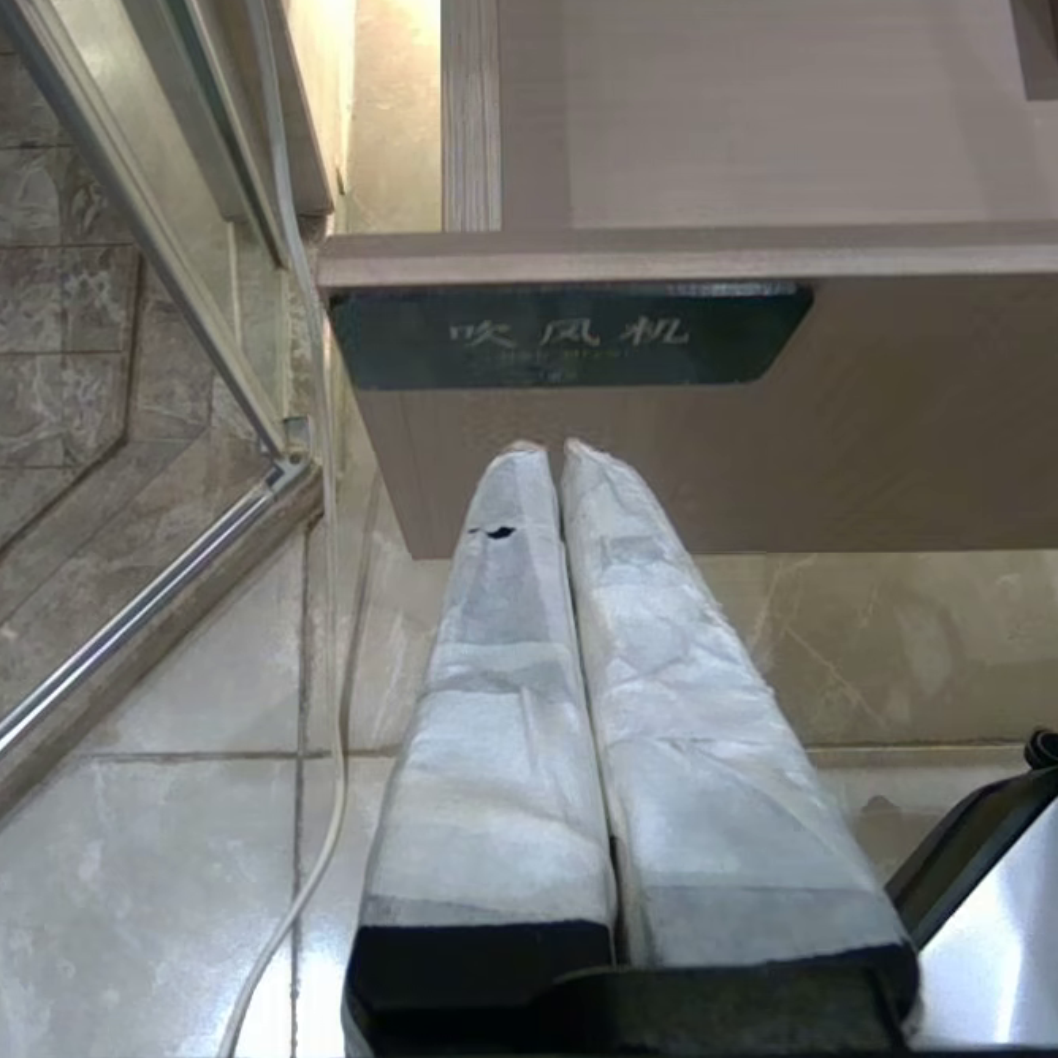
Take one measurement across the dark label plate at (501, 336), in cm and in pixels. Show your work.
Actual span ≈ 9.5 cm
Edges: (338, 340), (796, 331)
Span in pixels = √((796 − 338)² + (340 − 331)²) = 458 px
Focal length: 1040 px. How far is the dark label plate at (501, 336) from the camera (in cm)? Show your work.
Depth = focal length × actual span / span in pixels = 1040 × 9.5 / 458 = 21.6 cm
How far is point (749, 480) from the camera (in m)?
0.279
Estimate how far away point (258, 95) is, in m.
0.513
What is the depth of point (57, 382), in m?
0.628
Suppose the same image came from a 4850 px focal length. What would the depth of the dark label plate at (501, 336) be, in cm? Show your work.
Depth = focal length × actual span / span in pixels = 4850 × 9.5 / 458 = 100.6 cm
